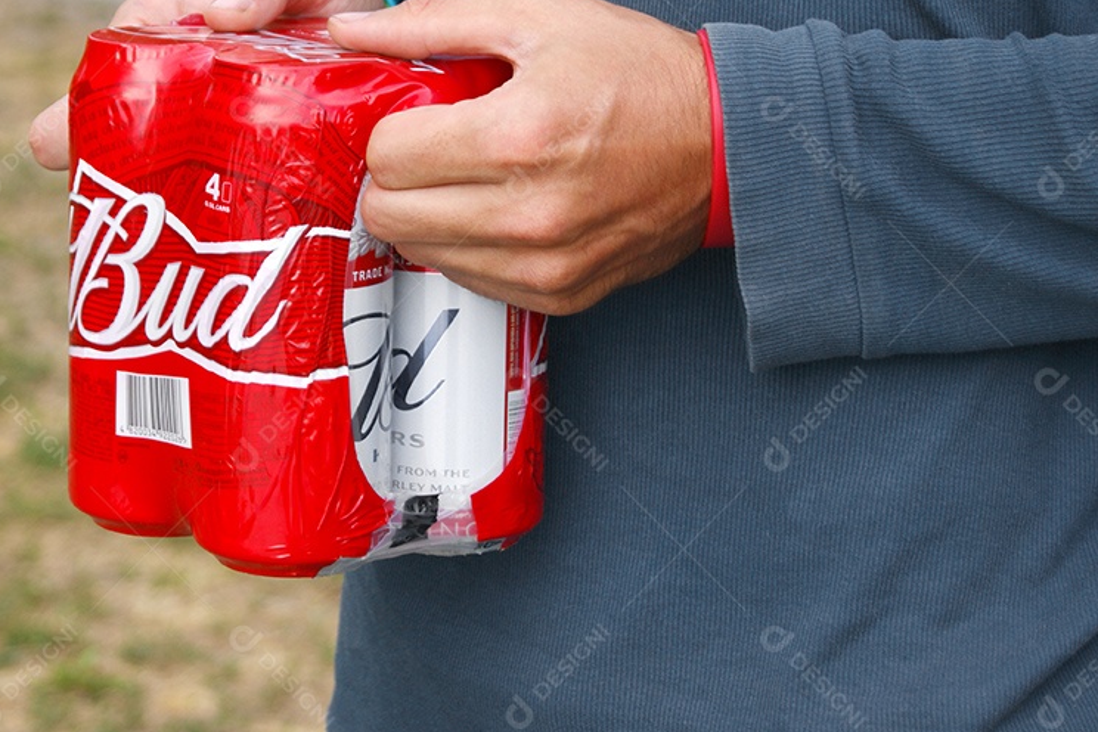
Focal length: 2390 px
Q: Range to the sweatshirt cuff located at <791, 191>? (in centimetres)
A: approximately 75.8 cm
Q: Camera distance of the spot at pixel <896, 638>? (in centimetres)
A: approximately 80.3 cm
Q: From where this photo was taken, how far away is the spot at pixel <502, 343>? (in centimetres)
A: approximately 80.1 cm
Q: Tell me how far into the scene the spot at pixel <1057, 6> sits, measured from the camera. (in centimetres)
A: approximately 79.6 cm
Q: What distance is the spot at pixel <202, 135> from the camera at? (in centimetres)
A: approximately 78.6 cm
